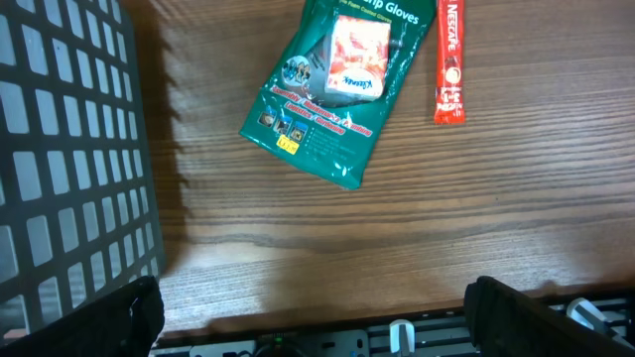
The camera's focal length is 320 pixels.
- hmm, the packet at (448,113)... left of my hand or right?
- Measured against the claw, the packet at (448,113) lies right.
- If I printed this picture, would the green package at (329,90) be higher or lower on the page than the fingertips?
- In the picture, the green package at (329,90) appears higher than the fingertips.
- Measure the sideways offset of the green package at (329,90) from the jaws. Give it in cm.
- The left/right gap between the gripper fingers and the green package at (329,90) measures 1.2 cm to the right.
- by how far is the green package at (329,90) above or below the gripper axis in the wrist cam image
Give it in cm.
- To line the gripper up with the green package at (329,90) in its own frame, it must move 1.0 cm up.
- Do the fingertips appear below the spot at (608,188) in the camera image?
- Yes.
